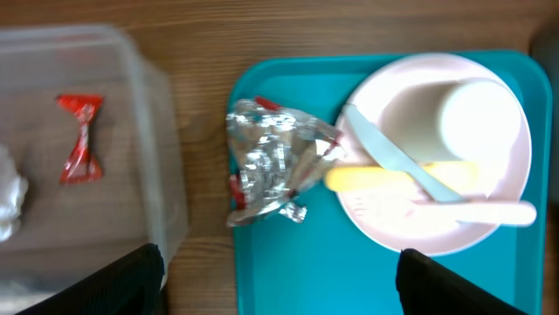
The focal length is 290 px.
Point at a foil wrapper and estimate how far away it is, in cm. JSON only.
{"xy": [286, 149], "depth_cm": 24.6}
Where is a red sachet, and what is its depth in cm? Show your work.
Pixel: (82, 167)
Endpoints: (79, 94), (79, 181)
Size in pixels = 181 - 94 = 87 px
Actual size ≈ 8.5 cm
Distance = focal length * actual size / size in pixels = 290 * 8.5 / 87 = 28.3 cm
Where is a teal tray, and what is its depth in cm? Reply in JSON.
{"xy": [315, 269], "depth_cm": 29.1}
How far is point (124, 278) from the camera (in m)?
0.075
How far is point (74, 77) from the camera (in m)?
0.261
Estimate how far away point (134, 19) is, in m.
0.268
